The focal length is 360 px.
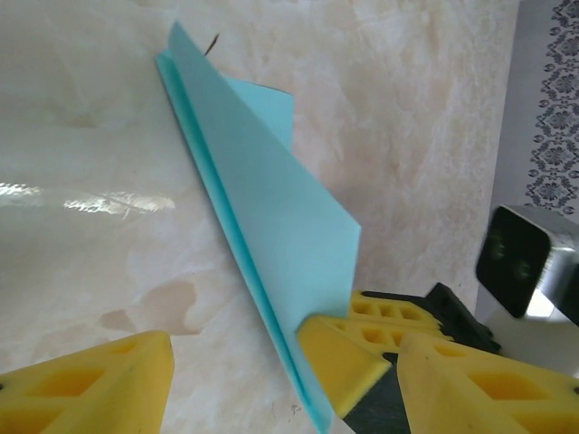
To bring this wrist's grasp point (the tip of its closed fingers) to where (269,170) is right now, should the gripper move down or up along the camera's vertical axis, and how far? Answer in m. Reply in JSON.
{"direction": "up", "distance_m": 0.052}

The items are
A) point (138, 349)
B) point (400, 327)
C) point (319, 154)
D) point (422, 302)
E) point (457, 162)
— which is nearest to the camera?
point (138, 349)

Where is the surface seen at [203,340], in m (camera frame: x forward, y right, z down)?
(0.160, -0.036, 0.054)

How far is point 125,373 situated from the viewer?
2.68 inches

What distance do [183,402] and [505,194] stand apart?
64.2 cm

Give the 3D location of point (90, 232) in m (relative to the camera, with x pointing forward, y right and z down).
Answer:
(0.118, -0.064, 0.004)

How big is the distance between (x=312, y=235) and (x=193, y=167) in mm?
56

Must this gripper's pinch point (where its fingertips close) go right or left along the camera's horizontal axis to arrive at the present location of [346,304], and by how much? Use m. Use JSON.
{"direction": "right", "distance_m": 0.025}

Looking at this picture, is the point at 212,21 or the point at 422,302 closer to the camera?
the point at 212,21

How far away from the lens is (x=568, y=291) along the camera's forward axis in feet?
0.42

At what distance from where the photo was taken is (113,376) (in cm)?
6.7

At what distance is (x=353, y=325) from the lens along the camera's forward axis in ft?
0.48

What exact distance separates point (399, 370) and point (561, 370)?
9.0 cm

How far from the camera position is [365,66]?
233mm

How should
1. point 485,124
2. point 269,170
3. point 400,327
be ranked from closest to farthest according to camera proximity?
1. point 269,170
2. point 400,327
3. point 485,124

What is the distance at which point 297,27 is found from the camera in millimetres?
179

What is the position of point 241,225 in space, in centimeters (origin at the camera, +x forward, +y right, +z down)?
(15.0, -1.8, 0.2)

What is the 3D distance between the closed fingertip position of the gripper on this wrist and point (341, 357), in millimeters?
50

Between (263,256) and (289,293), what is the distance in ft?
0.06

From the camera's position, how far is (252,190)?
136 mm

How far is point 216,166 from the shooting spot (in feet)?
0.47

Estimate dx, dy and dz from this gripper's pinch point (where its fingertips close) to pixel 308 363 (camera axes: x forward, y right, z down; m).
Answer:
(0.058, 0.010, 0.027)

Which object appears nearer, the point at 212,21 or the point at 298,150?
the point at 212,21

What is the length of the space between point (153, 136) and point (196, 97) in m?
0.02

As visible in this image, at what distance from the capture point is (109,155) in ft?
0.39

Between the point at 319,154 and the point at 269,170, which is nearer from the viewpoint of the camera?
the point at 269,170

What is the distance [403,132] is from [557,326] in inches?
7.45
